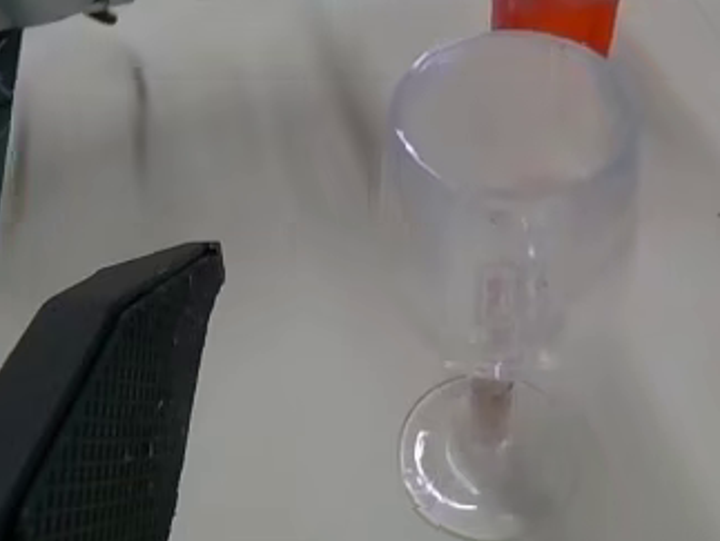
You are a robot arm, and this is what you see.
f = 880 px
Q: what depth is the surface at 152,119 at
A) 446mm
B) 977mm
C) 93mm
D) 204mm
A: A
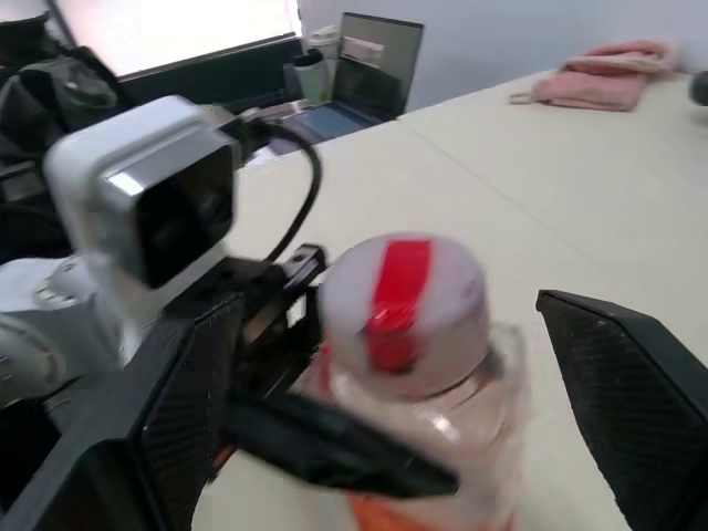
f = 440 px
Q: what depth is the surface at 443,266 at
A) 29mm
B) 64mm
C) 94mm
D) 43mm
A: C
